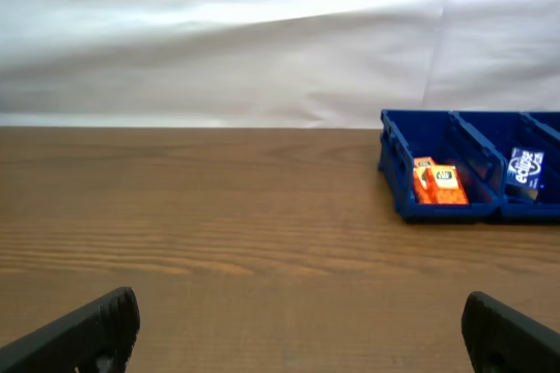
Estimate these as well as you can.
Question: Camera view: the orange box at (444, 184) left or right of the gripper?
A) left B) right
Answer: B

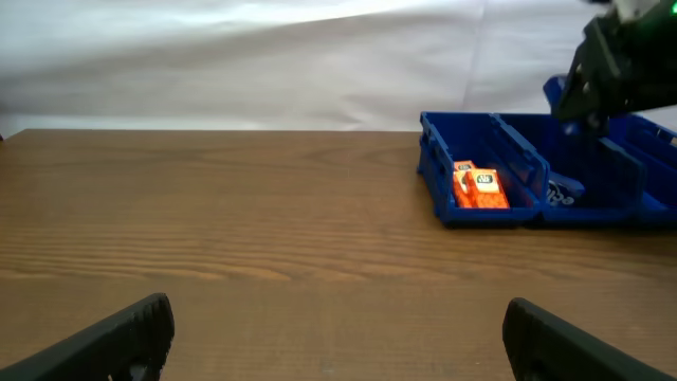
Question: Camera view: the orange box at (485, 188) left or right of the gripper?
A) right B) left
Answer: A

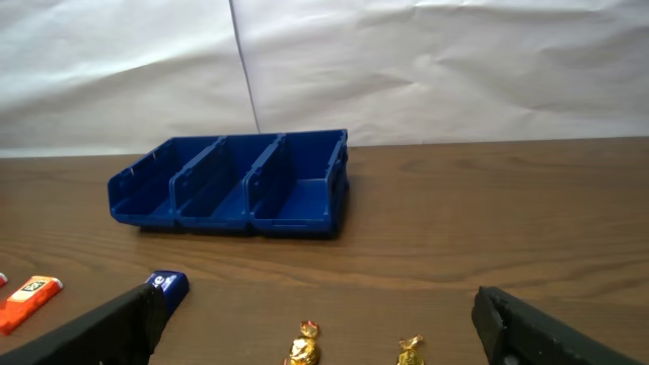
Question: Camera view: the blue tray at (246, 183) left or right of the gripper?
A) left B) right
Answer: A

